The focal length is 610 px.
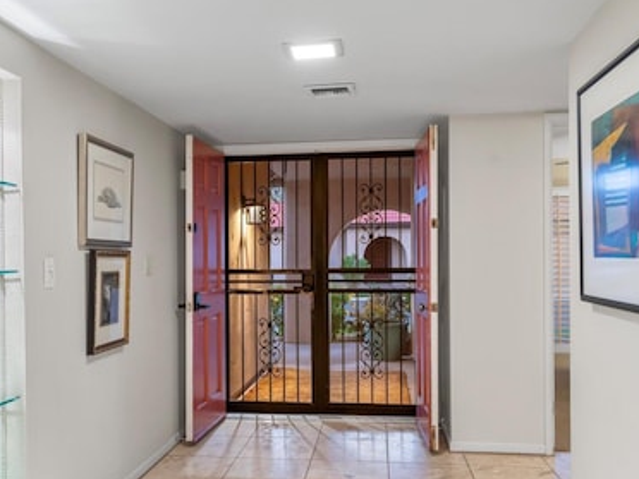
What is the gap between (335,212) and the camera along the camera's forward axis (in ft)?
22.2

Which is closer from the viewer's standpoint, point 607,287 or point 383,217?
point 607,287

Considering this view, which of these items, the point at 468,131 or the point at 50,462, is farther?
the point at 468,131

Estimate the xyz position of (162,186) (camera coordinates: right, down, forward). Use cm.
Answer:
(-109, -37, 413)

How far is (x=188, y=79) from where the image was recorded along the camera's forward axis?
308cm

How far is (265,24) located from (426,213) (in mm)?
2154

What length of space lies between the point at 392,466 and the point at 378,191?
2224 mm

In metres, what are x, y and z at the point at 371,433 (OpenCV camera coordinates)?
(0.38, 1.44, 4.54)

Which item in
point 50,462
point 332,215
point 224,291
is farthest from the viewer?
point 332,215

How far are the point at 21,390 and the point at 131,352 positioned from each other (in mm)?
1165

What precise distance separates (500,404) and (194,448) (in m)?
2.09

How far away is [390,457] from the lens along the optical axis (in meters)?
3.99

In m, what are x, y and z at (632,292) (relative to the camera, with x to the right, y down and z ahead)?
(0.98, 0.17, 1.99)

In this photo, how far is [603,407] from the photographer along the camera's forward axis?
2.34 meters

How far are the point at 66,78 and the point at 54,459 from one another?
1722 millimetres

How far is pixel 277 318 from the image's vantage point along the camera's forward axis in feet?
17.6

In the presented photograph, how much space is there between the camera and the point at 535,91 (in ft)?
11.6

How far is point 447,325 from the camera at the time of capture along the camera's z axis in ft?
14.2

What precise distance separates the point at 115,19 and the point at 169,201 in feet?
6.99

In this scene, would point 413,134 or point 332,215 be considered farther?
point 332,215

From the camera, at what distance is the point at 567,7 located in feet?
7.61

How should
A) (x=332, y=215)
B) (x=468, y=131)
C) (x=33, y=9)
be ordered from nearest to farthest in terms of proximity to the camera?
(x=33, y=9) < (x=468, y=131) < (x=332, y=215)

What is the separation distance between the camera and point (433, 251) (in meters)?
3.97
